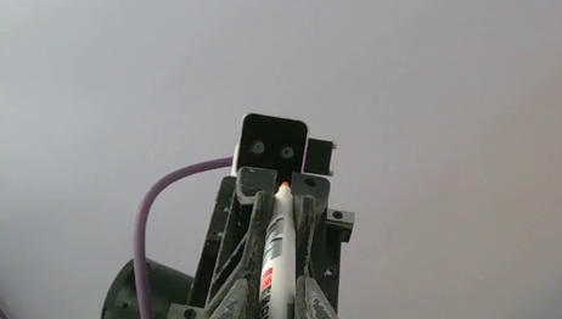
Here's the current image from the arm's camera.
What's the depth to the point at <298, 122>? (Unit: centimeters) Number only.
33.3
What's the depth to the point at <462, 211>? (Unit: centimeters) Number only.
69.8
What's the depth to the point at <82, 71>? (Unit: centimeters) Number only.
68.8
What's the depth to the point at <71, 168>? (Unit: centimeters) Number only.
70.1
